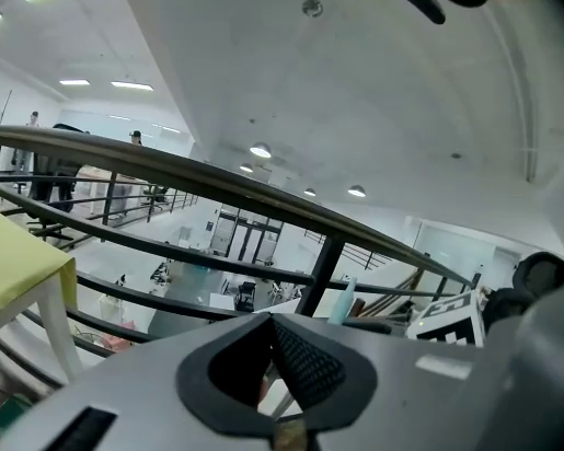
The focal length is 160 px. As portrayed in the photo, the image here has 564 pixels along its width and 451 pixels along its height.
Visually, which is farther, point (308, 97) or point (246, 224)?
point (246, 224)

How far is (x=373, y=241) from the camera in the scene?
58.3 centimetres

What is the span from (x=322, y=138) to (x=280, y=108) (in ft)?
4.435

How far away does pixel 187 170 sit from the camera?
0.339 metres

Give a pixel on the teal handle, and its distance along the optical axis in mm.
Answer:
(342, 298), 208 mm

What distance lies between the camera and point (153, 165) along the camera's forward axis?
1.007 feet

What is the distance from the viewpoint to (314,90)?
2.664 m

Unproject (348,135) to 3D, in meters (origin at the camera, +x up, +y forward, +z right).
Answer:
(2.200, 3.653, 1.649)

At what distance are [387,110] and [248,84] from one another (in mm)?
2719

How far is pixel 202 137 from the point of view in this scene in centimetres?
384.4

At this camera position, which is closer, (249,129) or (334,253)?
(334,253)

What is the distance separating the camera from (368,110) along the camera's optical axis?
2735mm

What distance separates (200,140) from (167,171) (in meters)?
4.730

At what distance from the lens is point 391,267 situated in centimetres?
312.4

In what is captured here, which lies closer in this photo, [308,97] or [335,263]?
[335,263]

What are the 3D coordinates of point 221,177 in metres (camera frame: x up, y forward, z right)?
(0.116, 0.371, -0.143)

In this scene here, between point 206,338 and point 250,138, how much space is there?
209.91 inches

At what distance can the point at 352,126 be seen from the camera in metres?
3.346
